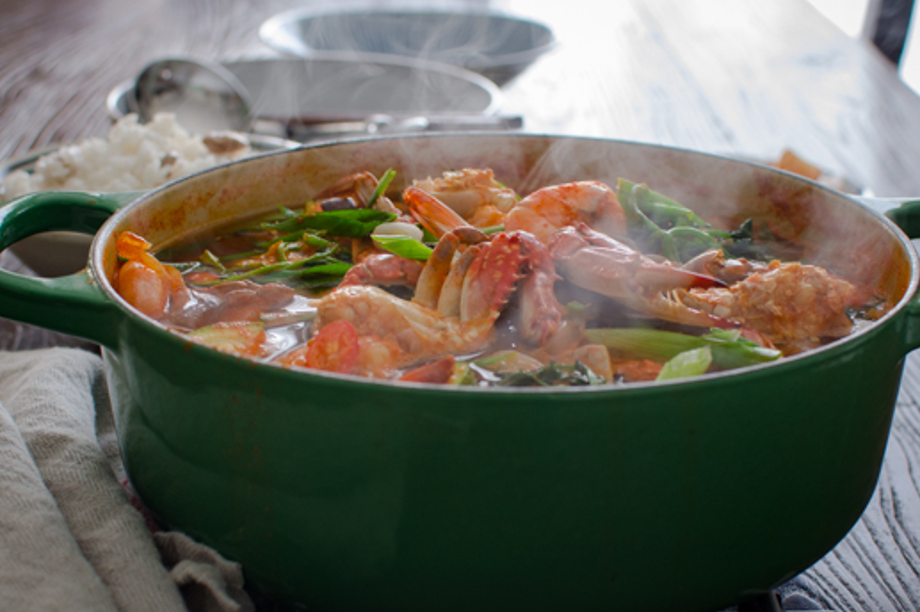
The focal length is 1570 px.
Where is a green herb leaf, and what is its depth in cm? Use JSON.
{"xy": [684, 342], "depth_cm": 48.4}
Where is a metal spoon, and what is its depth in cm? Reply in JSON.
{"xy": [235, 107], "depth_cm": 89.2}
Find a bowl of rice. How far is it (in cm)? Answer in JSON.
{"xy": [107, 173], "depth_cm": 70.4}
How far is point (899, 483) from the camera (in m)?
0.560
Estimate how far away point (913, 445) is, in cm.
58.5
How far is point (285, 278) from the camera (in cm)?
55.4
